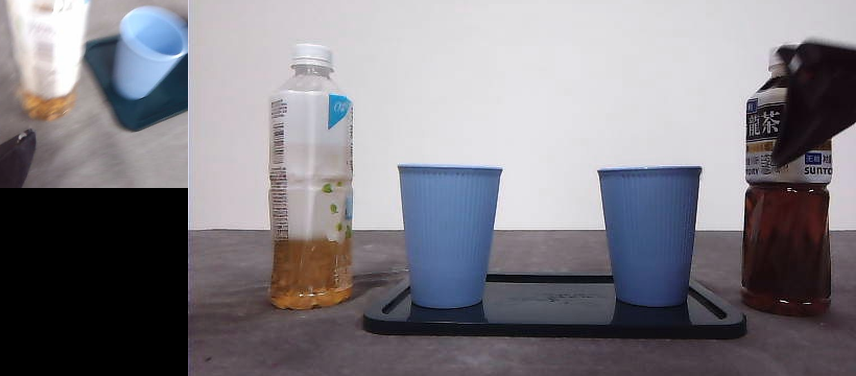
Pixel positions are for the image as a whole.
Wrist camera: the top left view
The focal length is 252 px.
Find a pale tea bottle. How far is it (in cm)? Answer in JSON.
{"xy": [48, 51], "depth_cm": 20.9}
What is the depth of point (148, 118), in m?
0.34
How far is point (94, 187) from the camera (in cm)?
28.0
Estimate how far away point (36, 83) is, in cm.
24.6
